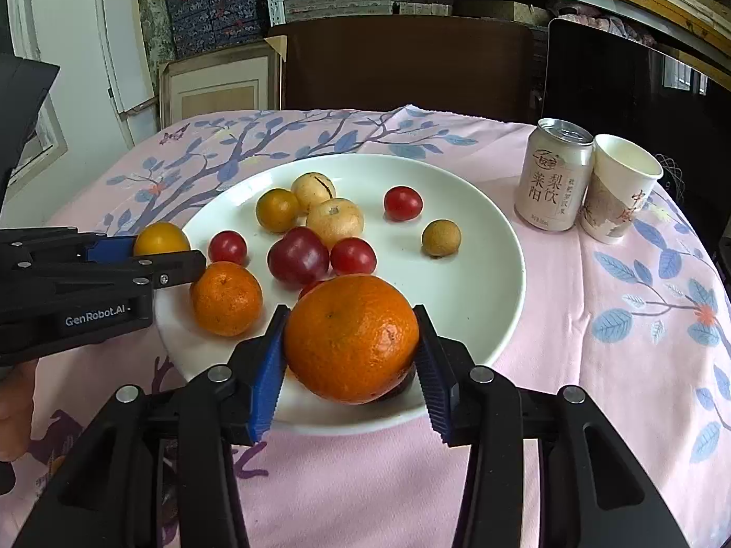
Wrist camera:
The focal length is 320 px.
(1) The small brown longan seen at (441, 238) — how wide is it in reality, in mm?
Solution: The small brown longan seen at (441, 238): about 30 mm.
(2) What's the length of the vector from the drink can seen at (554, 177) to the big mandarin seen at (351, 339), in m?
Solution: 0.223 m
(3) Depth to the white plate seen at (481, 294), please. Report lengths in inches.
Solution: 7.6 in or so.
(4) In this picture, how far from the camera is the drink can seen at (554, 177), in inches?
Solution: I'd estimate 8.7 in.
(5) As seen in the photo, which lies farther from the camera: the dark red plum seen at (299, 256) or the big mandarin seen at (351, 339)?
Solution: That's the dark red plum.
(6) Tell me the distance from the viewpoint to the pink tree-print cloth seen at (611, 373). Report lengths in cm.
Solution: 14.1 cm from the camera.
